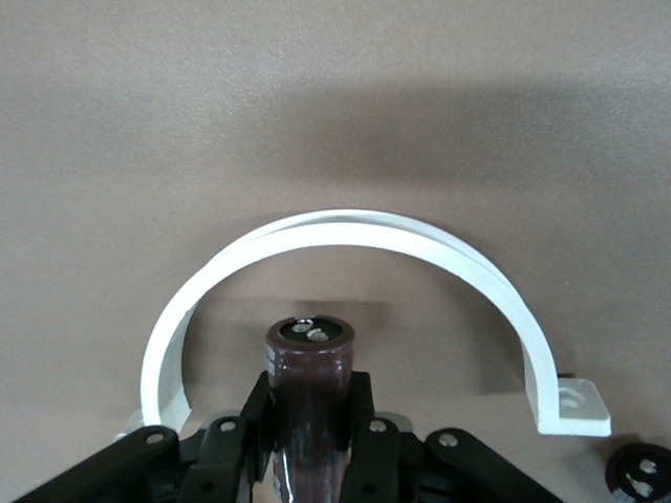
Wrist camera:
From the viewpoint of this photo, point column 386, row 203 is 0.15 meters away.
The camera sees point column 161, row 148 at a depth of 0.15 meters.
The z-distance from the camera to point column 468, row 132 is 0.14 meters.
